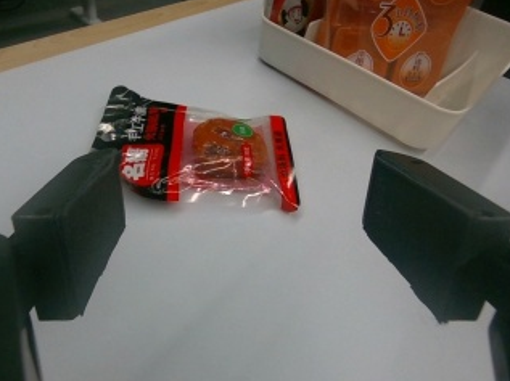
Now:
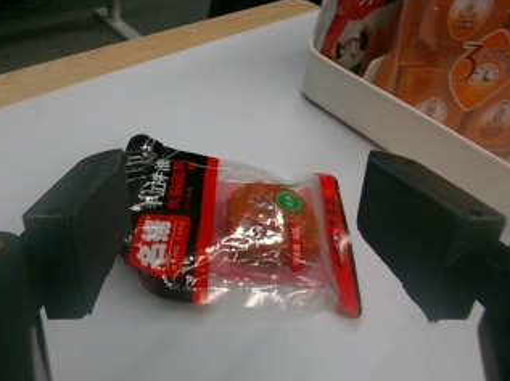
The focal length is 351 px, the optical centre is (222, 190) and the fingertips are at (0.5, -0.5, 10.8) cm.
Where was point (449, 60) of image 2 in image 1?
[369, 18]
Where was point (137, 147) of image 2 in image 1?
[118, 96]
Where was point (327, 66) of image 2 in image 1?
[274, 30]
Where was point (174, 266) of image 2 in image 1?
[152, 177]
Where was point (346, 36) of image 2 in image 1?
[289, 4]
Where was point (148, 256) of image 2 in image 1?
[131, 172]
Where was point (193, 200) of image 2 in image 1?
[166, 133]
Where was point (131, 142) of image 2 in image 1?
[112, 92]
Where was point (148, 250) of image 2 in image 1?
[130, 168]
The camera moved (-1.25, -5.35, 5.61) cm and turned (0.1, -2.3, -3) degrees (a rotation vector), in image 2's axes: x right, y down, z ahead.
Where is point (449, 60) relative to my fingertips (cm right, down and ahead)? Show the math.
Same point in image 1: (369, 18)
Lens distortion: small
Corrected for the turn = (369, 18) rotated by (-0.1, 2.3, 3) degrees = (395, 24)
Shift in x = 395 − 449 = -54 px
Pixels from centre = 395 − 222 = 173 px
Depth = (focal length × move right − pixels from centre × move ahead) / shift = (351 × (-1.25) − 173 × 5.61) / (-54) = (-438.75 − 970.53) / (-54) = -1409.28 / (-54) = 26.1 cm
Right of the camera ≈ 17.1 cm
Down from the camera ≈ -9.8 cm
From the fingertips = (right, down, depth) − fingertips = (17.1, -9.8, 26.1) − (0.5, -0.5, 10.8) = (16.6, -9.3, 15.3) cm
Is that point where the fingertips would close? no
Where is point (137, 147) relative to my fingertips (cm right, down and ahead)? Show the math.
Same point in image 1: (118, 96)
Lens distortion: small
Corrected for the turn = (118, 96) rotated by (-0.1, 2.3, 3) degrees = (138, 93)
Shift in y = 93 − 147 = -54 px
Pixels from centre = 93 − 190 = -97 px
Depth = (focal length × move down − pixels from centre × move ahead) / shift = (351 × (-5.35) − (-97) × 5.61) / (-54) = (-1877.85 − (-544.17)) / (-54) = -1333.68 / (-54) = 24.7 cm
Right of the camera = (x − centre x) × depth / focal length = (137 − 222) × 24.7 / 351 = -6.0 cm
Down from the camera = (y − centre y) × depth / focal length = (147 − 190) × 24.7 / 351 = -3.0 cm
From the fingertips = (right, down, depth) − fingertips = (-6.0, -3.0, 24.7) − (0.5, -0.5, 10.8) = (-6.5, -2.5, 13.9) cm
Is that point where the fingertips would close? no
